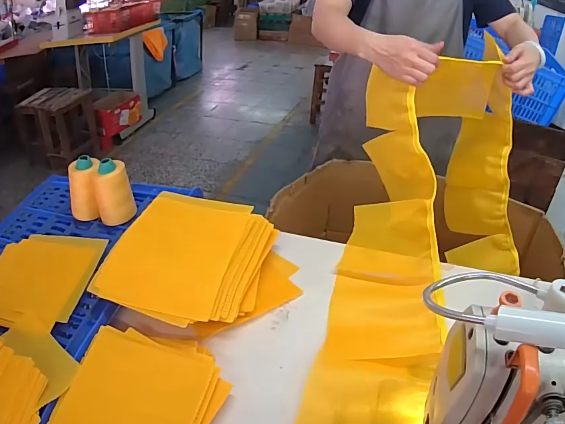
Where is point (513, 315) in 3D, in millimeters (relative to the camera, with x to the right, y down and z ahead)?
(138, 63, 214)

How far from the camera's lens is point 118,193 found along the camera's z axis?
0.657m

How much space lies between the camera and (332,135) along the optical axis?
104.5cm

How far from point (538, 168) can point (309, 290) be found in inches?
48.06

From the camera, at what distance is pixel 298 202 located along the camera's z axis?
3.367 feet

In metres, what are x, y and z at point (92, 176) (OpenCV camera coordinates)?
(-0.331, -0.064, 0.650)

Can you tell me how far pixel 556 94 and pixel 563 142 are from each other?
0.653 ft

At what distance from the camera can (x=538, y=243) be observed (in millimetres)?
900

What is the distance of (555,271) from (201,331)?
80.1cm

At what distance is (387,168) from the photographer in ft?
2.495

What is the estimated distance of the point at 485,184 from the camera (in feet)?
2.557

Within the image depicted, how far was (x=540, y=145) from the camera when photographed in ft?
4.278

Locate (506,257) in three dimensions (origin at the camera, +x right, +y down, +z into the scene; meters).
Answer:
(0.500, 0.101, 0.817)

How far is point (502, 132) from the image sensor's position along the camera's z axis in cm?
71.9

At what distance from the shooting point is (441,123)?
106.8cm

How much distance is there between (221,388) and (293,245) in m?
0.308
